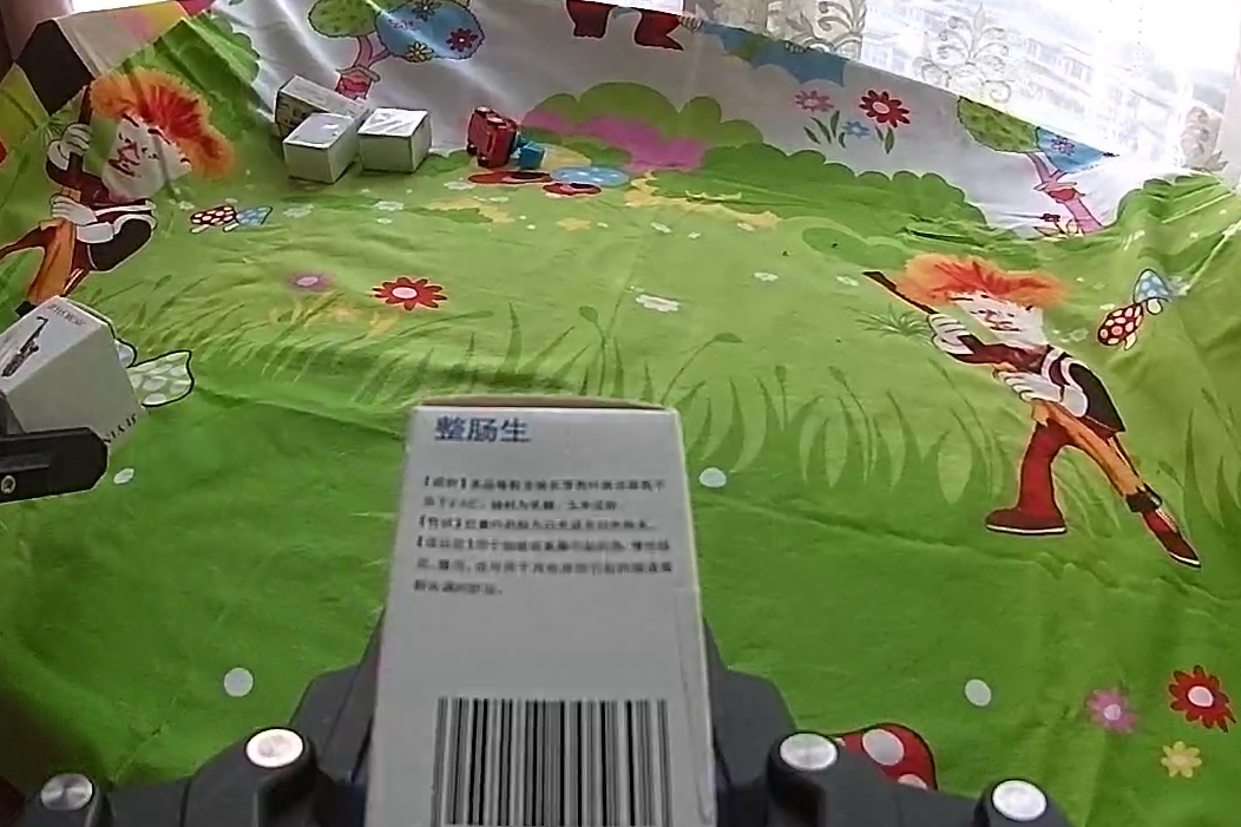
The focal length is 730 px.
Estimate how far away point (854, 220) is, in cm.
46.2
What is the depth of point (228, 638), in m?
0.207
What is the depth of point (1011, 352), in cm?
33.7
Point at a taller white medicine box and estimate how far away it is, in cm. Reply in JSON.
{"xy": [546, 632], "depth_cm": 8.5}
